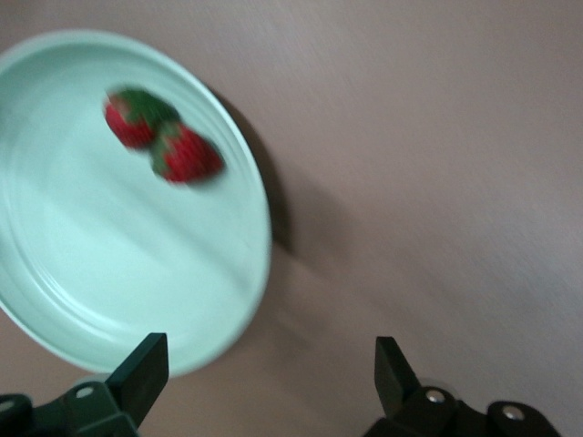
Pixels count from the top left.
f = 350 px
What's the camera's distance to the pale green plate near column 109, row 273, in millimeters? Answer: approx. 232 mm
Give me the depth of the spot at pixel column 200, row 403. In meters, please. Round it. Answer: approx. 0.25 m
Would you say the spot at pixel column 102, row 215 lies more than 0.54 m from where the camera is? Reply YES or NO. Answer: NO
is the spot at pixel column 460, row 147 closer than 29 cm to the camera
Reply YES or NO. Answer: YES
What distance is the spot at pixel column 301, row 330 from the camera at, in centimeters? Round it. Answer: approx. 22 cm
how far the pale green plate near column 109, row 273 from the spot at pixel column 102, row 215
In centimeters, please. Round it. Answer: approx. 4 cm
